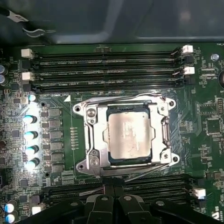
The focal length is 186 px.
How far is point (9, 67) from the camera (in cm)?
17.5
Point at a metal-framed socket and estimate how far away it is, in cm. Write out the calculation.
Location: (88, 140)
Edges: (84, 138), (168, 130)
Size in pixels = √((168 - 84)² + (138 - 130)²) = 84 px
Physical size ≈ 8.3 cm
Distance = focal length × physical size / size in pixels = 186 × 8.3 / 84 = 18.4 cm
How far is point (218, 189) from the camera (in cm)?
19.2
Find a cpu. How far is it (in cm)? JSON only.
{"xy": [129, 135], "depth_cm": 17.6}
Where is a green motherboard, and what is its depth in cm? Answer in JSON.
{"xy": [223, 135], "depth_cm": 19.5}
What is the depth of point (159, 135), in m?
0.181
